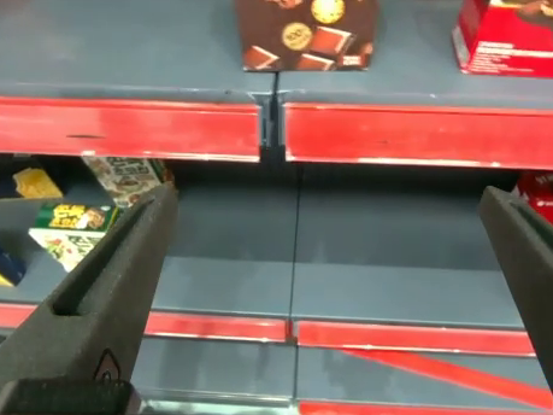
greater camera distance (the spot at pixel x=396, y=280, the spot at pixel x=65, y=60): spot at pixel x=396, y=280
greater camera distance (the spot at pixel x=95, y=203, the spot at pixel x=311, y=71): spot at pixel x=95, y=203
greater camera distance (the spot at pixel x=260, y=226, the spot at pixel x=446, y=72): spot at pixel x=260, y=226
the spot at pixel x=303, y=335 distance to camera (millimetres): 582
